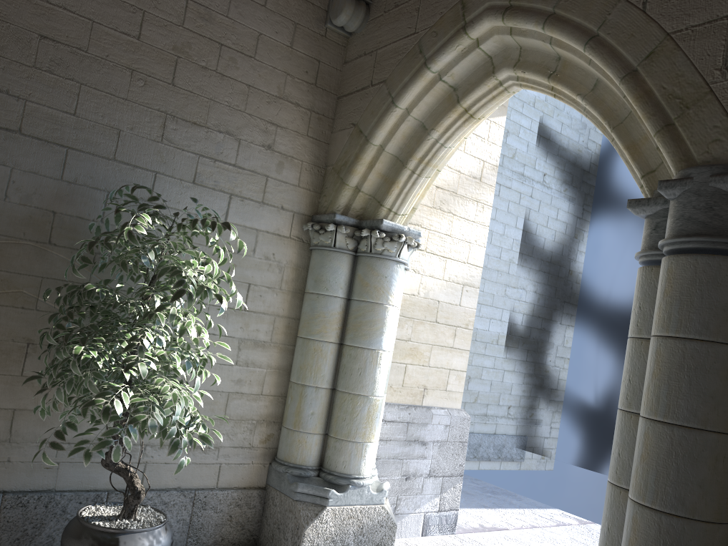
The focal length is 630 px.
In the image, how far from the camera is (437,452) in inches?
153

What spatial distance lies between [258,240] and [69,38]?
3.84 feet

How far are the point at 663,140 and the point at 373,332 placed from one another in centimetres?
165

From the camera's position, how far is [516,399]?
440 centimetres

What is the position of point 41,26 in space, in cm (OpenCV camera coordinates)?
(-128, -98, 257)

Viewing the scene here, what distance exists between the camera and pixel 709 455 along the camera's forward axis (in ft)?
5.33

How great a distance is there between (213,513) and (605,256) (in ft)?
9.24

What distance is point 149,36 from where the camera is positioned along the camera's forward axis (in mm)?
2829

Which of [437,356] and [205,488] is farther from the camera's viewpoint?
[437,356]

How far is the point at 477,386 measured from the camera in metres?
6.95

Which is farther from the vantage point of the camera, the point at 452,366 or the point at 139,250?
the point at 452,366

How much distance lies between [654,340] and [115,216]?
2.10 metres

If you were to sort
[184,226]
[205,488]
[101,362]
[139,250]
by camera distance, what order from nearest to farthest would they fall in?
[101,362]
[139,250]
[184,226]
[205,488]

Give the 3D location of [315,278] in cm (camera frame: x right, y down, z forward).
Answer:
(-25, 3, 321)

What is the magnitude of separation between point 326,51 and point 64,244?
1.65 metres

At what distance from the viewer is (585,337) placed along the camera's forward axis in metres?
4.07

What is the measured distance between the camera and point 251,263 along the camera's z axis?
3140 millimetres

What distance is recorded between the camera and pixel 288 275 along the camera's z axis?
3.27 metres

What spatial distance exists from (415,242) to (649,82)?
4.93 feet

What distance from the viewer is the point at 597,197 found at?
422 centimetres

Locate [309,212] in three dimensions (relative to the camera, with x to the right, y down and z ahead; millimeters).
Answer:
(-285, -313, 3336)

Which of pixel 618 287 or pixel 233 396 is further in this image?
pixel 618 287

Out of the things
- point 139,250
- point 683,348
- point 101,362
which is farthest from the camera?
point 139,250
